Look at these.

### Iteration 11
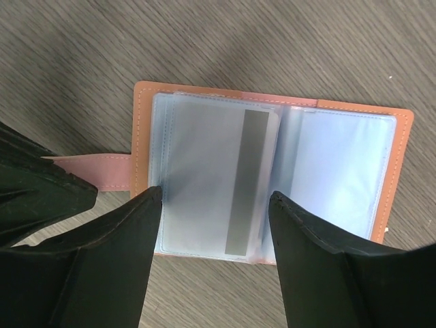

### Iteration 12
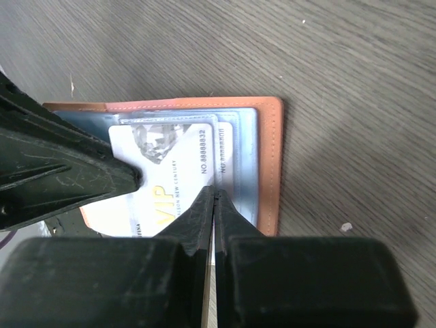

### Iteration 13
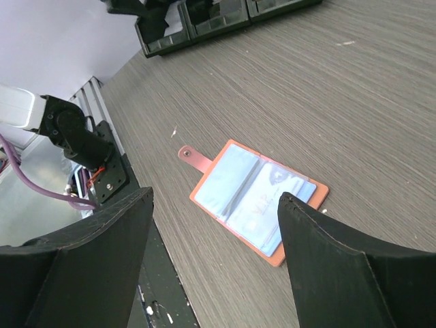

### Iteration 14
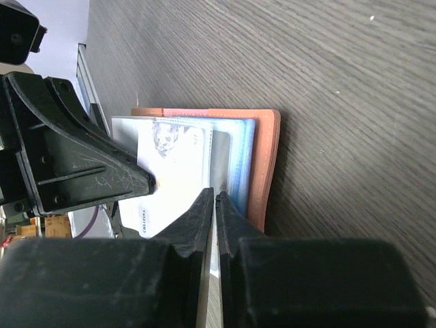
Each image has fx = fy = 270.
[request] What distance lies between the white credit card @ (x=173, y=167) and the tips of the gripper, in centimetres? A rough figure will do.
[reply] approx. 4 cm
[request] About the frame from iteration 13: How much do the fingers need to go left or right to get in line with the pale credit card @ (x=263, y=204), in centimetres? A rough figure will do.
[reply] right: 6 cm
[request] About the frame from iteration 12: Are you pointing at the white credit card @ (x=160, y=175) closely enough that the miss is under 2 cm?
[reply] no
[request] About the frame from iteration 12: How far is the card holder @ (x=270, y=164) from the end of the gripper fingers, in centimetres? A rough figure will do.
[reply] approx. 4 cm
